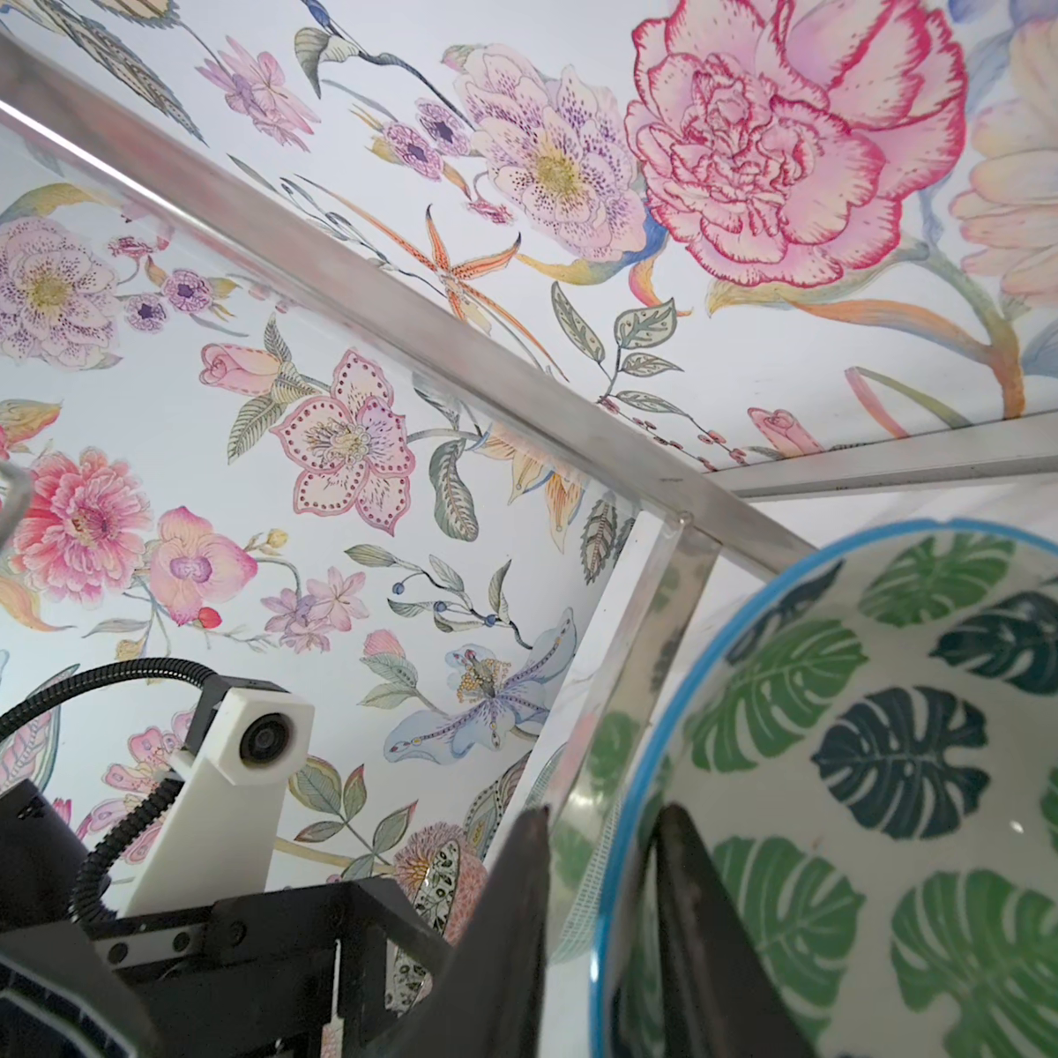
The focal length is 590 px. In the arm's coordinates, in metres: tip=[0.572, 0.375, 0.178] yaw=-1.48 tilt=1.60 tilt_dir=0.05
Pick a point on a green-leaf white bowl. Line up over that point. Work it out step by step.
Green-leaf white bowl: pixel (947, 747)
Spot straight below the gripper: (1003, 1042)
Gap right in the image ≈ 0.030 m, after correcting for the viewing angle (in raw pixels, the point is left of the landing spot)
Gap up in the image ≈ 0.034 m
Image right, in the arm's axes = (cos(yaw), sin(yaw)) = (cos(-1.48), sin(-1.48)) = (0.091, -0.996)
Image up, in the arm's axes = (-sin(yaw), cos(yaw)) = (0.996, 0.091)
Move = gap right · image right + gap up · image up = 0.030 · (0.091, -0.996) + 0.034 · (0.996, 0.091) = (0.037, -0.027) m
Target = tip + move = (0.572, 0.375) + (0.037, -0.027) = (0.609, 0.348) m
Length of the move = √(0.037² + (-0.027)²) = 0.046 m
Lined up to begin with (within 0.02 m)? 0.046 ≥ 0.02, so no
